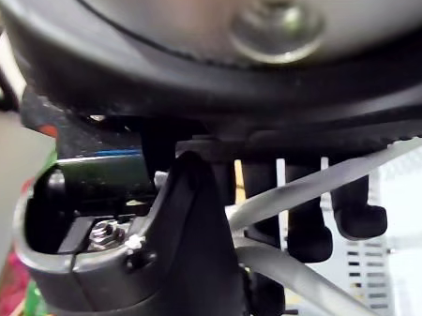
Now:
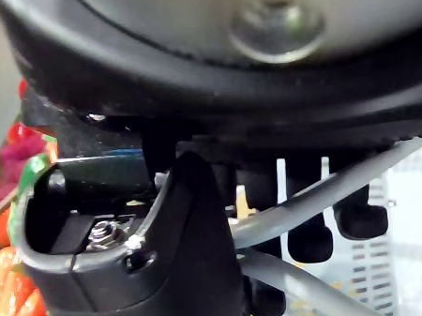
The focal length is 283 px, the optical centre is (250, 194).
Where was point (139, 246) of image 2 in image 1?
on the gripper
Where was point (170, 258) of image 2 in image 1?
on the gripper
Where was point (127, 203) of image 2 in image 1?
on the gripper
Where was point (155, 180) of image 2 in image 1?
on the gripper
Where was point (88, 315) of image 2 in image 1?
on the gripper
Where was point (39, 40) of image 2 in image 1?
on the gripper
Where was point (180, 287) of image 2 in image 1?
on the gripper
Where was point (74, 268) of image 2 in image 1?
on the gripper
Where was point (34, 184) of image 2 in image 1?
on the gripper
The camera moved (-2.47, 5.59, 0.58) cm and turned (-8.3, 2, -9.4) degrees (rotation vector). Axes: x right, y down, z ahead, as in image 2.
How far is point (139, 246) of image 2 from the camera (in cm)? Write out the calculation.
Same point in image 1: it moves with the camera, so can't triangulate
Estimated depth ≈ 4.9 cm
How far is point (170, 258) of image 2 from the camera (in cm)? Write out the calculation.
Same point in image 1: it moves with the camera, so can't triangulate
Estimated depth ≈ 5.3 cm
